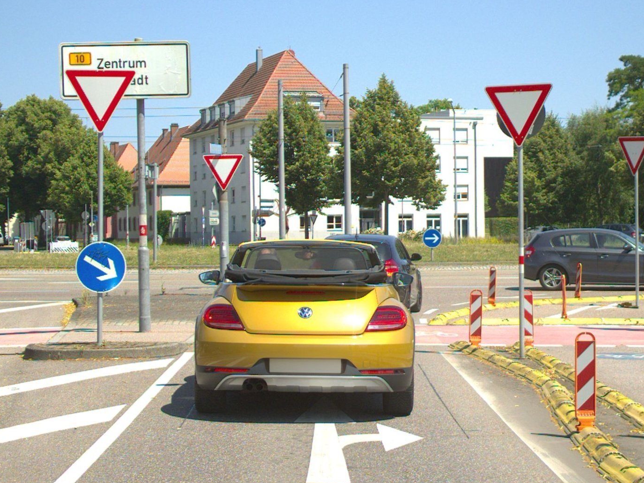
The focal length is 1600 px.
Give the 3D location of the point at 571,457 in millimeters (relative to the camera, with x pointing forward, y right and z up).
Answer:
(10898, 1709, -1468)

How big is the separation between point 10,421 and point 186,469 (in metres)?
3.16

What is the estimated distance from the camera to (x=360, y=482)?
977cm

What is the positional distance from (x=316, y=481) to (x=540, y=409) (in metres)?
4.35

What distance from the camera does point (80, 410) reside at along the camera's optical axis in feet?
43.7

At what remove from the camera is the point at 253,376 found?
12.2 meters

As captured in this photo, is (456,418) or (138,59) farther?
(138,59)

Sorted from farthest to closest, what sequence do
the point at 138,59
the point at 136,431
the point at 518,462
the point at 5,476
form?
the point at 138,59
the point at 136,431
the point at 518,462
the point at 5,476

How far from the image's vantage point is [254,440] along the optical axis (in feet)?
38.9

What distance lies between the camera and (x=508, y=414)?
1337 cm

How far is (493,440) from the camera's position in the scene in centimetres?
1173

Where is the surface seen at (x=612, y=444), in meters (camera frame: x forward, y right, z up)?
(10.99, 2.01, -1.39)

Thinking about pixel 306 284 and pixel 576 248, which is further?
pixel 576 248

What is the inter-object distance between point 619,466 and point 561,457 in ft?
2.92

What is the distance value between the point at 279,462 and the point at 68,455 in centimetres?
143

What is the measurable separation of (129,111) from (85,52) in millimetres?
4389

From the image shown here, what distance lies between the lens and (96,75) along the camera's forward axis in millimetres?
18769

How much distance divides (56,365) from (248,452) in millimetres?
7121

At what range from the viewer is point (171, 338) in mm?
21524

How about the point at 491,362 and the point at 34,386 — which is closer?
the point at 34,386

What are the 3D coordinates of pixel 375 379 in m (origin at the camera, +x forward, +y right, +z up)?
(12.28, 0.41, -1.05)

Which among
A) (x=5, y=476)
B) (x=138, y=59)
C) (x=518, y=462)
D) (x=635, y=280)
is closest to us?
(x=5, y=476)

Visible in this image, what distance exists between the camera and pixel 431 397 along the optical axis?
1451 centimetres
